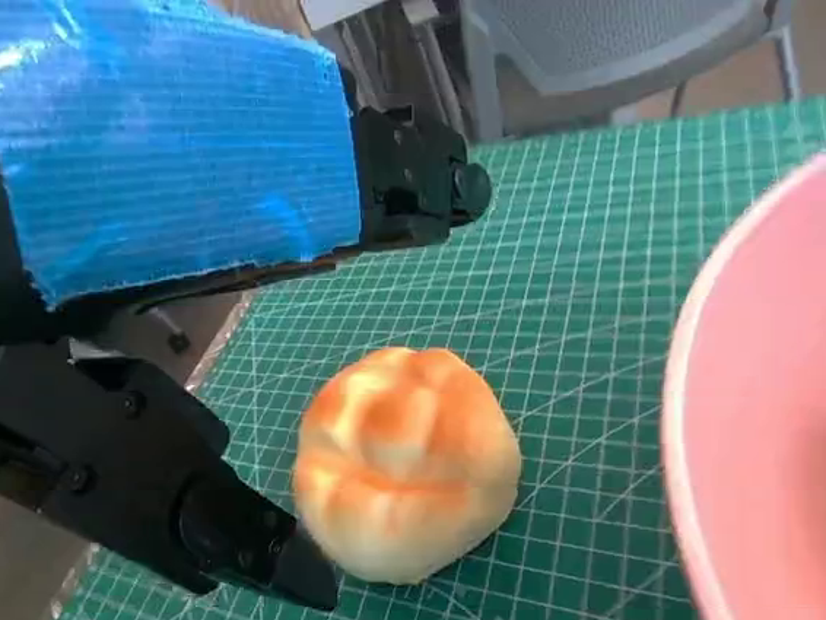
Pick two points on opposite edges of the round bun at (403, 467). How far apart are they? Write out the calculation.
Real size ≈ 7.2 cm
Opposite edges: (342, 371), (461, 558)
Size in the image = sqrt((461 - 342)^2 + (558 - 371)^2) = 222 px
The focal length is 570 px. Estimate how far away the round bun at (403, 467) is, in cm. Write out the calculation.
Distance = focal length * real size / size in the image = 570 * 7.2 / 222 = 18.5 cm
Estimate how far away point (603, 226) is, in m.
0.268
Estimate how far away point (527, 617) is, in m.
0.169
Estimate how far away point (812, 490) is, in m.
0.126
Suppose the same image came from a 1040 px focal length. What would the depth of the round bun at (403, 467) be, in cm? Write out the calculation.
Distance = focal length * real size / size in the image = 1040 * 7.2 / 222 = 33.7 cm
